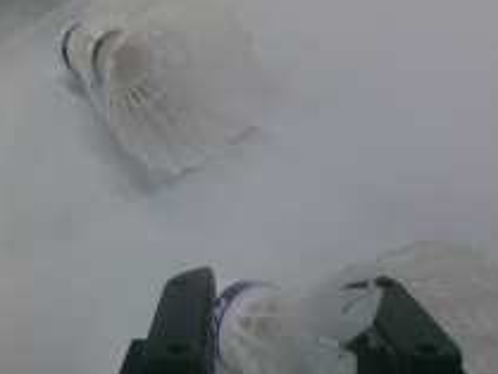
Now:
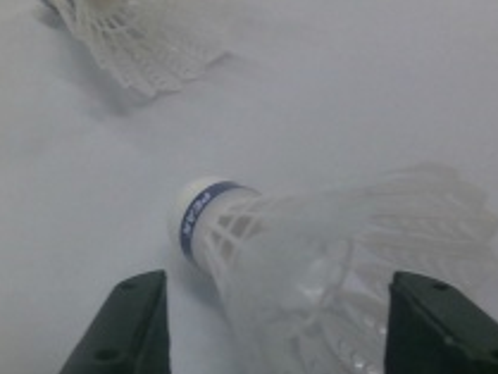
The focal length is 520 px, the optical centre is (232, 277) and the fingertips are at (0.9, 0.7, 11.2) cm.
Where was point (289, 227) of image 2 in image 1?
[307, 315]
